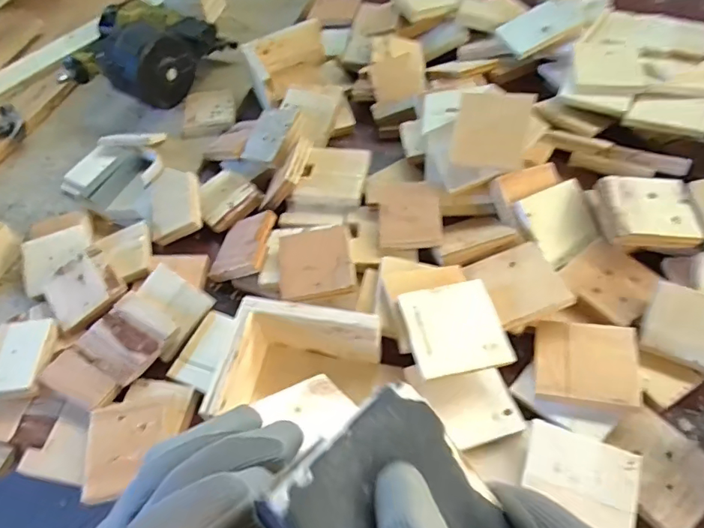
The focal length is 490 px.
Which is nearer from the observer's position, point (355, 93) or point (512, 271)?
point (512, 271)

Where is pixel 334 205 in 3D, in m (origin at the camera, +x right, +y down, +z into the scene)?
(-0.023, -0.076, 0.633)

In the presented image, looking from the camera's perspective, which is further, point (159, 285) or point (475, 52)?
point (475, 52)

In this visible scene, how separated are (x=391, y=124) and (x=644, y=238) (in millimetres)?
372

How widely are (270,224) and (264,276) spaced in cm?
7.6

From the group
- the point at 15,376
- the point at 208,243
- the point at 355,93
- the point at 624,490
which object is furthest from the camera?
the point at 355,93

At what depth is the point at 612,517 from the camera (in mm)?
436

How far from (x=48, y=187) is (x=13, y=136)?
0.418ft

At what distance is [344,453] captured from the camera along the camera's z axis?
17.7 centimetres

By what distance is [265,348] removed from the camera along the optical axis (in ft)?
1.794

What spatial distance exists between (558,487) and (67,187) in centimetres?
75.6

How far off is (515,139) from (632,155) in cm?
17.7

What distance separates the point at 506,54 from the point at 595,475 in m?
0.614

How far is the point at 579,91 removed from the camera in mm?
692

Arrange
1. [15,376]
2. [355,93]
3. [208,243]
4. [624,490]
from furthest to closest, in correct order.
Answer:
1. [355,93]
2. [208,243]
3. [15,376]
4. [624,490]

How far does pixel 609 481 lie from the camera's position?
0.444 metres

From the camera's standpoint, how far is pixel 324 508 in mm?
163

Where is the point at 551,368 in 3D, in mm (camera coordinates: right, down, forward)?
(197, 104, 504)

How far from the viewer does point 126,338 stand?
539 mm

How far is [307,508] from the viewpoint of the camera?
0.525 feet

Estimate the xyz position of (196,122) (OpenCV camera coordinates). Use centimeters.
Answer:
(-25.6, -23.2, 78.5)

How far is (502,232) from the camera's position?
1.933 feet

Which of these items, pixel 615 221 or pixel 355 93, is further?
pixel 355 93
